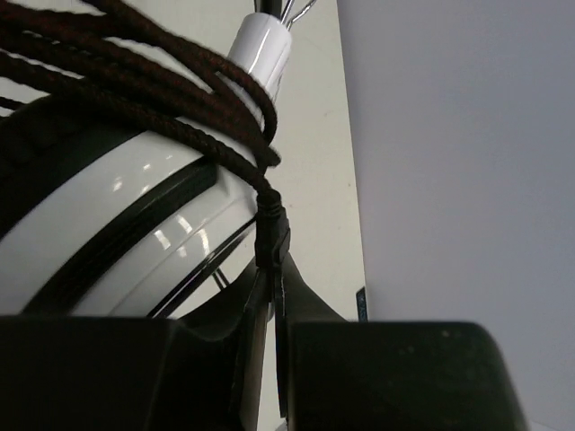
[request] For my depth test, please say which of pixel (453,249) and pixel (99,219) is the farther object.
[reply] pixel (453,249)
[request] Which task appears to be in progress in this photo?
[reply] Handling a braided cord
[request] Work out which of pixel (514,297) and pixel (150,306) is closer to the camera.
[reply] pixel (150,306)
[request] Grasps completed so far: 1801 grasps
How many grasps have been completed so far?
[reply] A total of 1801 grasps have been completed so far.
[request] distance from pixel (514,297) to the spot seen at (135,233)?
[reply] about 58.4cm
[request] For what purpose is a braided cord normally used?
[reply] It is normally used for tying, fastening or hanging things.
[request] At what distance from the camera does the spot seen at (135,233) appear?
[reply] about 9.0cm
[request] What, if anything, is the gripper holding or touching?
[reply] A dark brown braided cord
